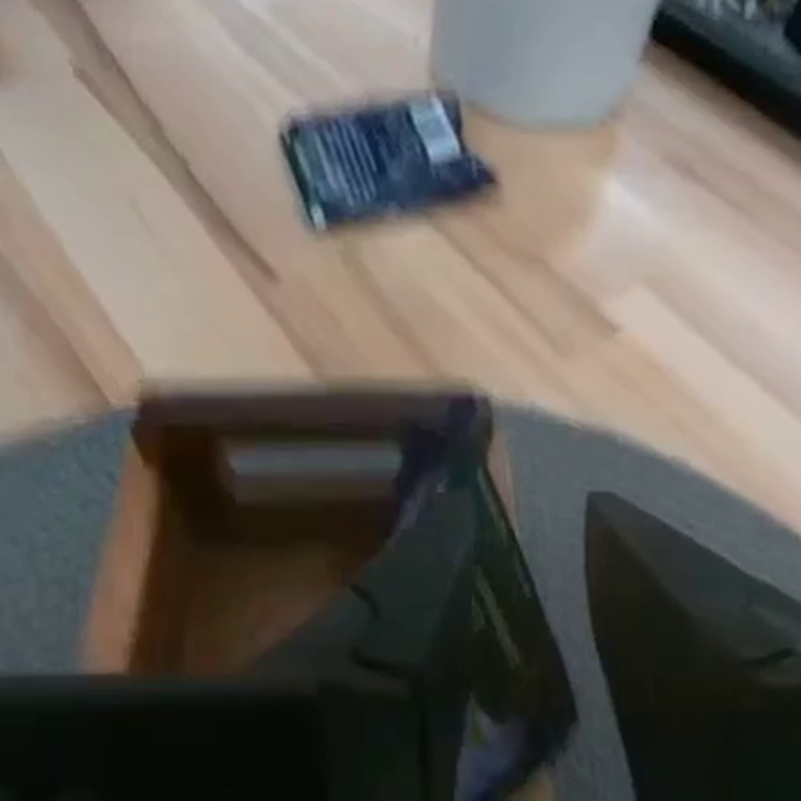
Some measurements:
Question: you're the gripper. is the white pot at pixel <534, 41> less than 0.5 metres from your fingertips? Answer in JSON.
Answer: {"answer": true}

